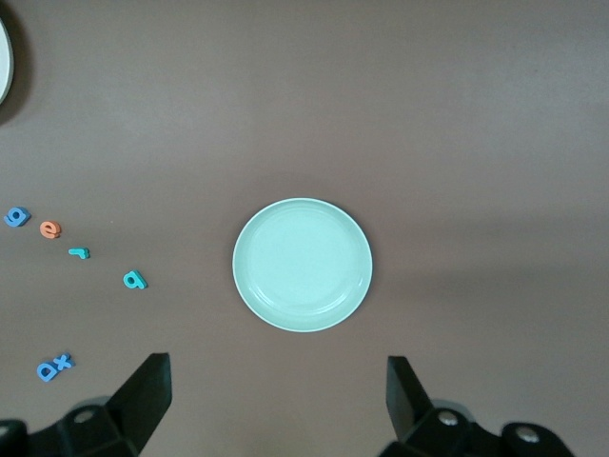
[request] Camera-wise, the point at (123, 312) or the point at (539, 146), which is closer?
[reply] the point at (539, 146)
[request] Estimate the distance between the camera and the point at (494, 397).
[reply] 57.2 cm
[request] What's the distance to the point at (395, 75) from the camera position?
[reply] 48.5 cm
[request] Straight-line distance, the point at (539, 146) to the point at (327, 173)?
[reply] 28.7 cm
[request] Would the point at (461, 185) be more than 30 cm from the camera in this shot? Answer yes or no.
[reply] yes
[request] Estimate depth: the point at (183, 365).
[reply] 59.4 cm
[request] Depth estimate for the point at (327, 173), please.
[reply] 51.7 cm
[request] What is the direct line distance between the point at (461, 185) and the point at (494, 397)?
[reply] 34.0 cm
